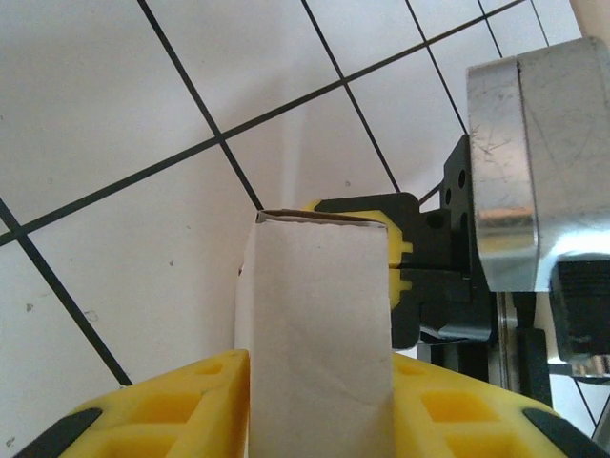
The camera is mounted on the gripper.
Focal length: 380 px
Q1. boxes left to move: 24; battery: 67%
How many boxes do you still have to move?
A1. 24 boxes

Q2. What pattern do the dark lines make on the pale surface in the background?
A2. A grid of tiles

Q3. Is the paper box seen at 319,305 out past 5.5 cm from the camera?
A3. yes

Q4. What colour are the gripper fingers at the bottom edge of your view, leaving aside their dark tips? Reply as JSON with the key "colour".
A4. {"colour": "yellow"}

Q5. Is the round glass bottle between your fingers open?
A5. It's not a round glass bottle between my fingers but a plain, box-shaped cardboard object.

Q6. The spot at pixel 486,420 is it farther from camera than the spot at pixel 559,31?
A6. no

